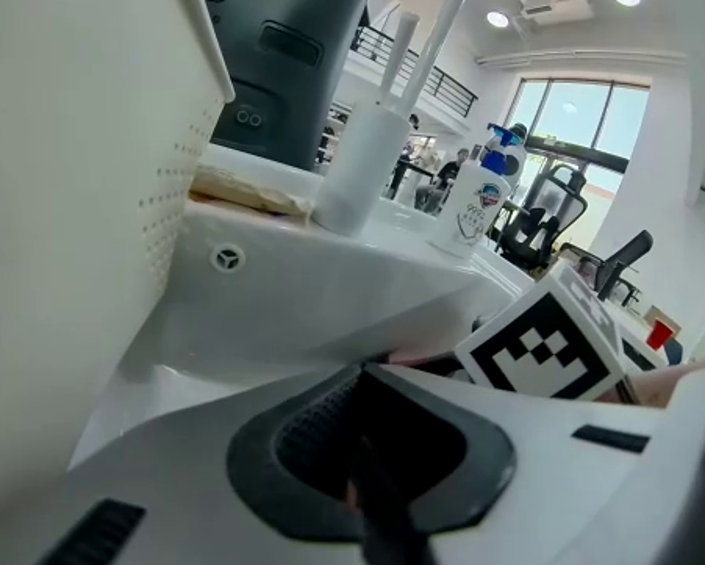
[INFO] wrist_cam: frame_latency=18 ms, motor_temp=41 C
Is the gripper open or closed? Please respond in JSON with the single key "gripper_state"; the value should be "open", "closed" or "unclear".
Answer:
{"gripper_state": "unclear"}
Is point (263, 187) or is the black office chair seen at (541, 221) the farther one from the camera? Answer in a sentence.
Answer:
The farther one is the black office chair seen at (541, 221).
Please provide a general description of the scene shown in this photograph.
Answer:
The photograph shows a close view of a white sink basin, with a pump bottle and a white cylindrical holder standing on its rim and a perforated off-white container at the left. A cube bearing a black-and-white square marker and part of a gripper appear in the foreground. Behind the sink is a bright, high-ceilinged room with office chairs, people and large windows.
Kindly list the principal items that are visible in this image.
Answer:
The visible items include a white sink, a pump bottle, a white cylindrical holder, a perforated container, a dark appliance-like object, a marker cube, office chairs and a red cup.
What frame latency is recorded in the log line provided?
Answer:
The recorded frame latency is 18 ms.
